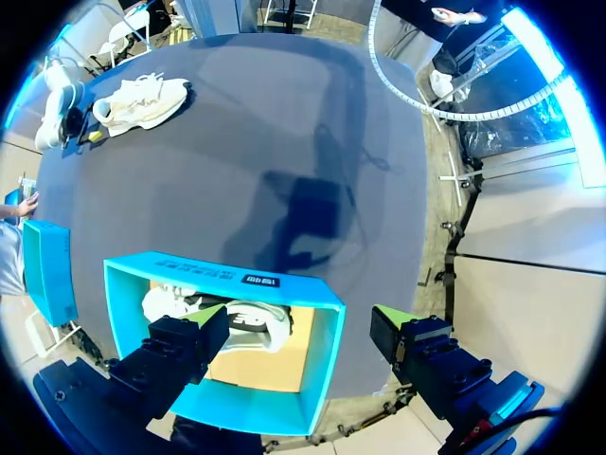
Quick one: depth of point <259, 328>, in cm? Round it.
The depth is 31cm.

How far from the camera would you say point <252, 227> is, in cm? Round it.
The depth is 36cm.

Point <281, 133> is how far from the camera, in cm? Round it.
It's about 36cm away.

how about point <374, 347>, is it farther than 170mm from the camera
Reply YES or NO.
YES.

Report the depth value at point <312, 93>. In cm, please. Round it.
Point <312, 93> sits about 37cm away.

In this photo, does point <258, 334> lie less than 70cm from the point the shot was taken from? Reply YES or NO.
YES.

